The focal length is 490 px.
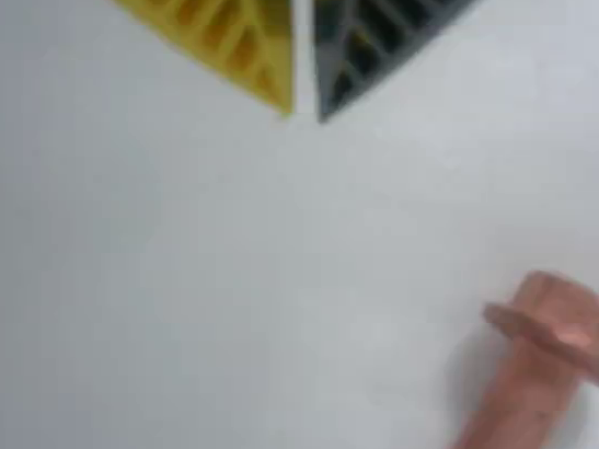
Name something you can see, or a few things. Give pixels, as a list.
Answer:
- bolt (543, 366)

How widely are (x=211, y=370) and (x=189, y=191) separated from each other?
2.58 inches

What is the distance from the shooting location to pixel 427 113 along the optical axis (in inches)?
6.78

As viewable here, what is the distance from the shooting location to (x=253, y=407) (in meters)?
0.181

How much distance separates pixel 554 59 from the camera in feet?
0.556

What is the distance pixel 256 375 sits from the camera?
0.180 metres

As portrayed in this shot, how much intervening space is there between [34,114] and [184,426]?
0.124 m

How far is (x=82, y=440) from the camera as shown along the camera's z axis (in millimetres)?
184

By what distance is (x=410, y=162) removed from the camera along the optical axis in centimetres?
17.4

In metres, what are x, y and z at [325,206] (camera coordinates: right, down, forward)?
(0.009, -0.006, 0.175)

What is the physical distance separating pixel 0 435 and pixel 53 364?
0.113 ft

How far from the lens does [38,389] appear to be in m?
0.182

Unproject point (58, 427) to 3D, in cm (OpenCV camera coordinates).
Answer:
(-8.8, 7.4, 18.3)

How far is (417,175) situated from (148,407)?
128mm

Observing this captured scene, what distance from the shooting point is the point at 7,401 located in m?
0.183
